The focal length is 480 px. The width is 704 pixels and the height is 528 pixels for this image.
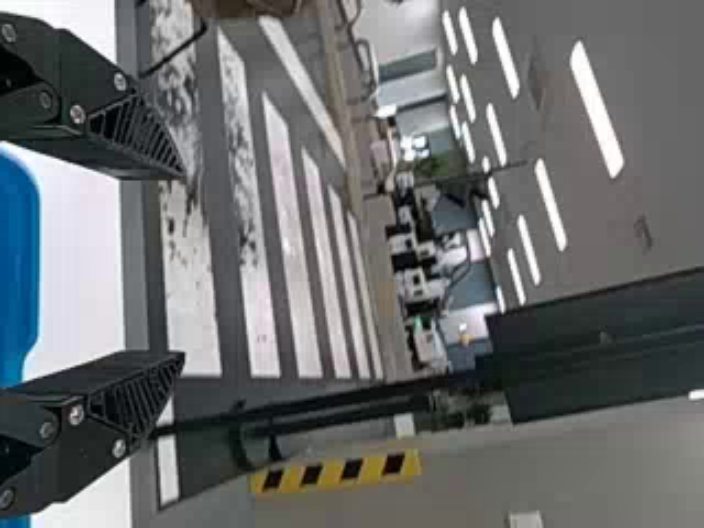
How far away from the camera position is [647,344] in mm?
1273

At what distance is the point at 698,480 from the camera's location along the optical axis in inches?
69.90

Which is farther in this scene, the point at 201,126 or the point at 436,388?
the point at 201,126

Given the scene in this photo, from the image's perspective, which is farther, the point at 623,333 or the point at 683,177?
the point at 683,177

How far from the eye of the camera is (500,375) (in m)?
1.34

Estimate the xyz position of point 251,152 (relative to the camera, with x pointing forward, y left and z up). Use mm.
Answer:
(3254, 689, 763)

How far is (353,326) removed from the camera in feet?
17.09

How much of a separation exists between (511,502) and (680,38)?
2811 millimetres

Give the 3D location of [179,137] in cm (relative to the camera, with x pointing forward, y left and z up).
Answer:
(227.9, 83.6, 61.3)

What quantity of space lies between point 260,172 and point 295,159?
112.2cm

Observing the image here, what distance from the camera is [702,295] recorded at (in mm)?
1345

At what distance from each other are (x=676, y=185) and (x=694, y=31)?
929mm

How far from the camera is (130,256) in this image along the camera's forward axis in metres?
1.72

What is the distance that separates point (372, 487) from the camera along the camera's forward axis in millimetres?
2043

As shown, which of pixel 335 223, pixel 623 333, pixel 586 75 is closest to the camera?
pixel 623 333

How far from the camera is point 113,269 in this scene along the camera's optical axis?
0.48 meters

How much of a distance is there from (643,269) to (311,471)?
3054mm

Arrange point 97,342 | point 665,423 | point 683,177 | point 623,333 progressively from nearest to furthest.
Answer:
point 97,342 → point 623,333 → point 665,423 → point 683,177

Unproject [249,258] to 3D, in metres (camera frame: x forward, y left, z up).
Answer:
(2.813, 0.607, 0.033)

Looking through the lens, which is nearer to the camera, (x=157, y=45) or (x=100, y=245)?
(x=100, y=245)

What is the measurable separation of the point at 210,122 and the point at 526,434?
2254mm

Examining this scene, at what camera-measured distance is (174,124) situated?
226.0 cm

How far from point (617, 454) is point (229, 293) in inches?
72.66
